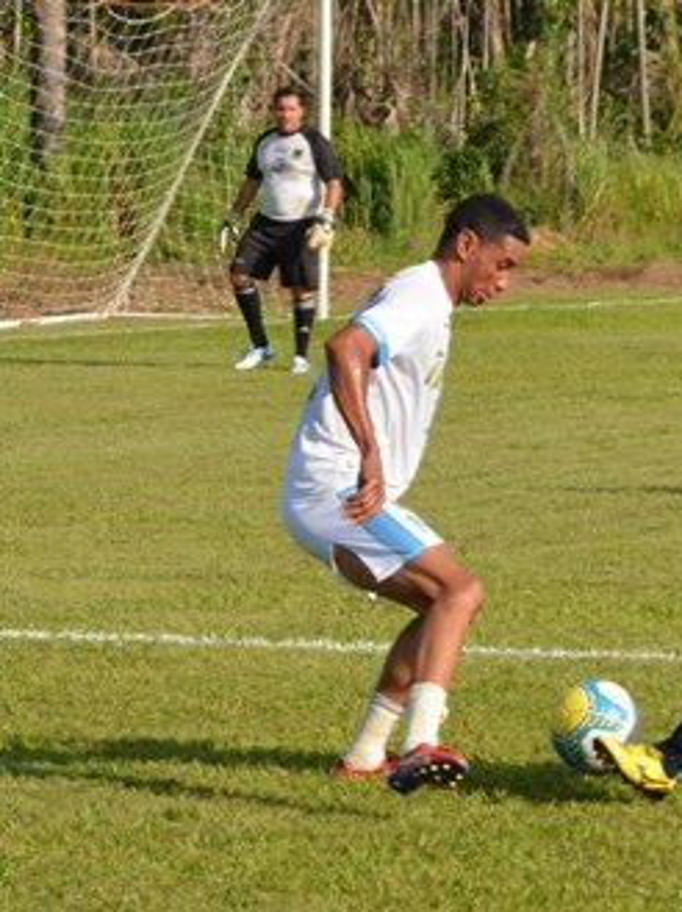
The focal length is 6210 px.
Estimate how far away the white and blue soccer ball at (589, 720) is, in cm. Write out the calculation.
Opposite edges: (594, 678), (594, 773)
True span ≈ 24.8 cm
Apparent span = 773 - 678 = 95 px
Depth = focal length · true span / apparent span = 6210 · 24.8 / 95 = 1621.1 cm
